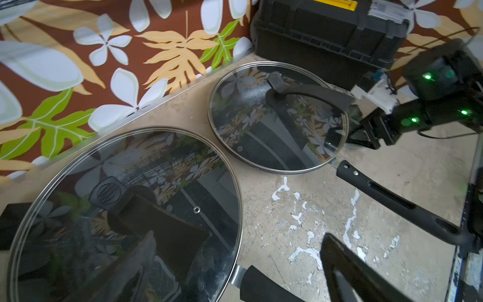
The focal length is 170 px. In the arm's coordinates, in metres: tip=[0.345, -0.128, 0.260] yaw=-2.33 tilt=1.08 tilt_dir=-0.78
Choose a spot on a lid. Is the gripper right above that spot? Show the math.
Lid: pixel (290, 140)
Spot straight below the gripper: (236, 261)
Gap right in the image ≈ 0.104 m
Gap up in the image ≈ 0.185 m
Image right, in the arm's axes = (cos(yaw), sin(yaw)) = (cos(-2.33), sin(-2.33)) = (-0.688, -0.725)
Image up, in the arm's axes = (-sin(yaw), cos(yaw)) = (0.725, -0.688)
Move = gap right · image right + gap up · image up = 0.104 · (-0.688, -0.725) + 0.185 · (0.725, -0.688) = (0.063, -0.203) m
Goal = tip + move = (0.345, -0.128) + (0.063, -0.203) = (0.408, -0.331) m
Distance to move = √(0.063² + (-0.203)²) = 0.213 m
Lined up (within 0.02 m)? 0.213 ≥ 0.02, so no
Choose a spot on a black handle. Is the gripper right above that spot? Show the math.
Black handle: pixel (433, 223)
Spot straight below the gripper: (236, 261)
Gap right in the image ≈ 0.273 m
Gap up in the image ≈ 0.040 m
Image right, in the arm's axes = (cos(yaw), sin(yaw)) = (cos(-2.33), sin(-2.33)) = (-0.688, -0.725)
Image up, in the arm's axes = (-sin(yaw), cos(yaw)) = (0.725, -0.688)
Move = gap right · image right + gap up · image up = 0.273 · (-0.688, -0.725) + 0.040 · (0.725, -0.688) = (-0.159, -0.225) m
Goal = tip + move = (0.345, -0.128) + (-0.159, -0.225) = (0.186, -0.353) m
Distance to move = √((-0.159)² + (-0.225)²) = 0.276 m
Lined up (within 0.02 m)? 0.276 ≥ 0.02, so no
